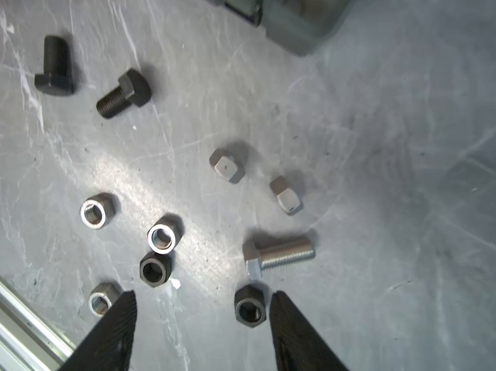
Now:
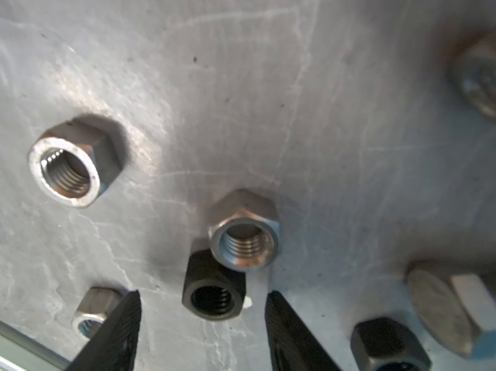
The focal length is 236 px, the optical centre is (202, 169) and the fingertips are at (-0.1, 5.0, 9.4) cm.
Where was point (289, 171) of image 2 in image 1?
[179, 207]
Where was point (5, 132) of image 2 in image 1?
[71, 202]
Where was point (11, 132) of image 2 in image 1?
[73, 202]
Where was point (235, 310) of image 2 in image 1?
[164, 278]
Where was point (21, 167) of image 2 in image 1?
[75, 217]
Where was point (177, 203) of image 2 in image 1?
[138, 227]
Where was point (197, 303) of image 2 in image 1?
[146, 275]
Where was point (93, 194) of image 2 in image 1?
[102, 222]
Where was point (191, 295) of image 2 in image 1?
[143, 270]
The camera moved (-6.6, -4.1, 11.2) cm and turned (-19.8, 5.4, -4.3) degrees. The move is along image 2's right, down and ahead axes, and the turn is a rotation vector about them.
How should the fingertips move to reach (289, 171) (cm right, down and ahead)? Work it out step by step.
Same point in image 1: (179, 207)
Lens distortion: small
Corrected for the turn = (179, 207) rotated by (19.8, -5.4, 4.3) degrees = (156, 122)
Disparity in x = 156 − 289 = -133 px
Pixels from centre = 156 − 202 = -46 px
Depth = (focal length × move right − pixels from centre × move ahead) ÷ disparity = (236 × (-6.6) − (-46) × 11.2) ÷ (-133) = (-1557.6 − (-515.2)) ÷ (-133) = -1042.4 ÷ (-133) = 7.8 cm
Right of the camera = (x − centre x) × depth ÷ focal length = (289 − 202) × 7.8 ÷ 236 = 2.9 cm
Down from the camera = (y − centre y) × depth ÷ focal length = (171 − 169) × 7.8 ÷ 236 = 0.1 cm
From the fingertips = (right, down, depth) − fingertips = (2.9, 0.1, 7.8) − (-0.1, 5.0, 9.4) = (3.0, -4.9, -1.6) cm
If I closed now, would that point be between the fingertips? no
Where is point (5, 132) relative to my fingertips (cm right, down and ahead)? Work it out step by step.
Same point in image 1: (71, 202)
Lens distortion: small
Corrected for the turn = (71, 202) rotated by (19.8, -5.4, 4.3) degrees = (38, 107)
Disparity in x = 38 − 5 = 33 px
Pixels from centre = 38 − 202 = -164 px
Depth = (focal length × move right − pixels from centre × move ahead) ÷ disparity = (236 × (-6.6) − (-164) × 11.2) ÷ 33 = (-1557.6 − (-1836.8)) ÷ 33 = 279.2 ÷ 33 = 8.5 cm
Right of the camera = (x − centre x) × depth ÷ focal length = (5 − 202) × 8.5 ÷ 236 = -7.1 cm
Down from the camera = (y − centre y) × depth ÷ focal length = (132 − 169) × 8.5 ÷ 236 = -1.3 cm
From the fingertips = (right, down, depth) − fingertips = (-7.1, -1.3, 8.5) − (-0.1, 5.0, 9.4) = (-7.0, -6.3, -0.9) cm
If I closed now, would that point be between the fingertips? no
